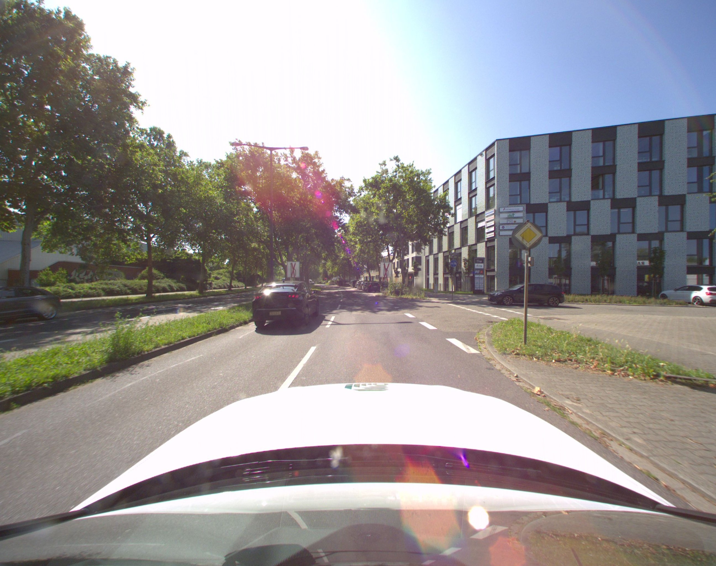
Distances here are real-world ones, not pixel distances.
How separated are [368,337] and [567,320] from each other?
8.34 m

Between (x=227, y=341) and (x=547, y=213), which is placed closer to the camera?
(x=227, y=341)

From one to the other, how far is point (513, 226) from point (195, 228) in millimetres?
34545

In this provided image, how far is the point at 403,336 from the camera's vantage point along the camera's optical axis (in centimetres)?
763

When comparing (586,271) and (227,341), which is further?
(586,271)

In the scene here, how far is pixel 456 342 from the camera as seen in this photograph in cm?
661

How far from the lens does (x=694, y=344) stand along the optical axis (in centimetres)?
626

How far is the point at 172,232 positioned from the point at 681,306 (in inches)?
1702

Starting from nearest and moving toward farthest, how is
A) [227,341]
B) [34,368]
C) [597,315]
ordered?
[34,368], [227,341], [597,315]

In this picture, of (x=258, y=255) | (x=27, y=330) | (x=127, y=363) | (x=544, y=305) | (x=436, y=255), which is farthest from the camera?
(x=258, y=255)

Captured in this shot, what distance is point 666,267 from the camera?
27423mm

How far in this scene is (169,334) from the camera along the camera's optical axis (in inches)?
286

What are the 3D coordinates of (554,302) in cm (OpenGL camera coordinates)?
(1181, -127, -1654)

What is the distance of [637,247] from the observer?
91.8 feet

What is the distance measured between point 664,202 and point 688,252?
5.95m

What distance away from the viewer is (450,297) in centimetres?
2382

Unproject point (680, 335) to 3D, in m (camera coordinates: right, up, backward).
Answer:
(8.55, -1.44, -7.22)

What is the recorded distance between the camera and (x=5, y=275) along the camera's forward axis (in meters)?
29.0

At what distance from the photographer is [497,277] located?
31232 mm

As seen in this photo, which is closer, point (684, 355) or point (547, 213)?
point (684, 355)

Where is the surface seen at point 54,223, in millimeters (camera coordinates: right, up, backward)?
(-24093, 4460, -20894)

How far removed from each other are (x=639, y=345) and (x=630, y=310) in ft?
40.1

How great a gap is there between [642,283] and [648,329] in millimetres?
34188
